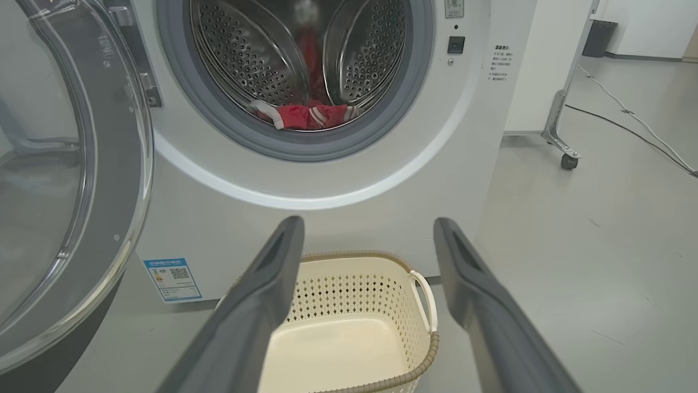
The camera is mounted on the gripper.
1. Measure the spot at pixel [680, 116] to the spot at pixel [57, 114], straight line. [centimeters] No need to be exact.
Somewhere around 230 cm.
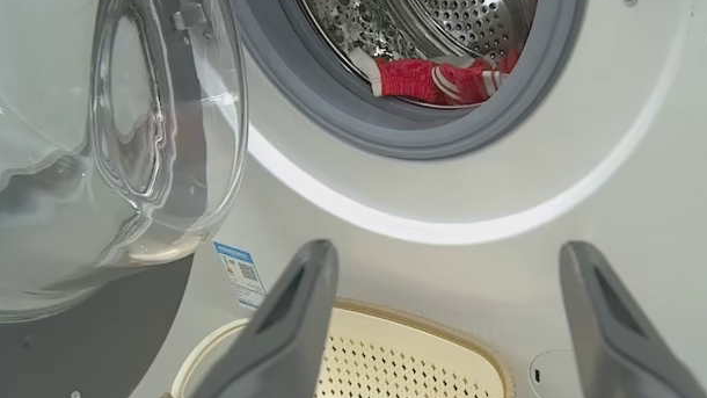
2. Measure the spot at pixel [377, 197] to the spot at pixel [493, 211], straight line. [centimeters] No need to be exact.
Somewhere around 11 cm.
